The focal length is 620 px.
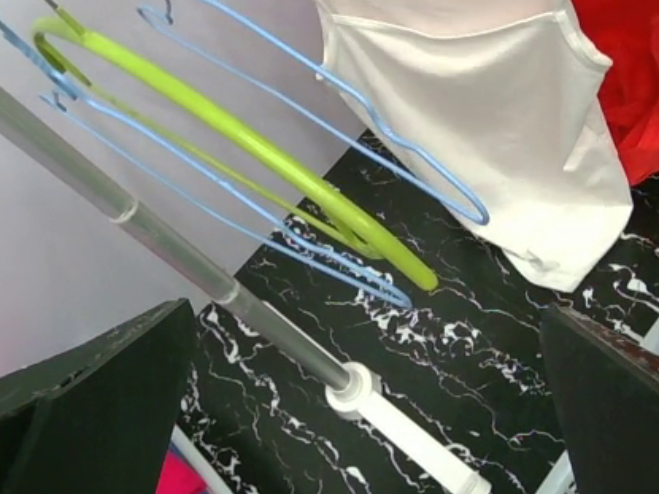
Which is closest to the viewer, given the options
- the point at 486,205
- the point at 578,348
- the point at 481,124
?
the point at 578,348

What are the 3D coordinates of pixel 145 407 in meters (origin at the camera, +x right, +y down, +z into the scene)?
(-0.035, 0.031, 0.123)

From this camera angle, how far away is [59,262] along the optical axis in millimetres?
712

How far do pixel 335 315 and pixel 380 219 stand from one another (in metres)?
0.138

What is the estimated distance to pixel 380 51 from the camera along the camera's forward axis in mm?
557

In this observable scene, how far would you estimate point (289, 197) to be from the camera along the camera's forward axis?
882 mm

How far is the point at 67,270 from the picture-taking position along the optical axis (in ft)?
2.371

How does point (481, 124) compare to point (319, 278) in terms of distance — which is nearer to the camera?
point (481, 124)

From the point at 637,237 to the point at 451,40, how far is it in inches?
11.70

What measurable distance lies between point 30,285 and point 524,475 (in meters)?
0.555

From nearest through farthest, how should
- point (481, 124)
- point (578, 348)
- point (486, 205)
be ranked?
point (578, 348) < point (481, 124) < point (486, 205)

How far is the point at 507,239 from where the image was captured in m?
0.672

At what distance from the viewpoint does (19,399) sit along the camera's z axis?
0.088 meters

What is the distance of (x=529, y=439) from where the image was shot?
1.919 ft

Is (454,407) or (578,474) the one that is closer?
(578,474)

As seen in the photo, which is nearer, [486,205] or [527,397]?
[527,397]

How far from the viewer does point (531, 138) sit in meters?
0.587

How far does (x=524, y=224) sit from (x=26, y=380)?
0.627 metres

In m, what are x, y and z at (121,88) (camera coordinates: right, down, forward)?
(-0.218, -0.167, 0.663)

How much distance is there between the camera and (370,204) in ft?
2.717

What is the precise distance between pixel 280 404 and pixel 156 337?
0.632 metres

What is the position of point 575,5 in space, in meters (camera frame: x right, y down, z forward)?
(0.261, -0.256, 0.632)

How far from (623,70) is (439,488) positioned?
0.467 m
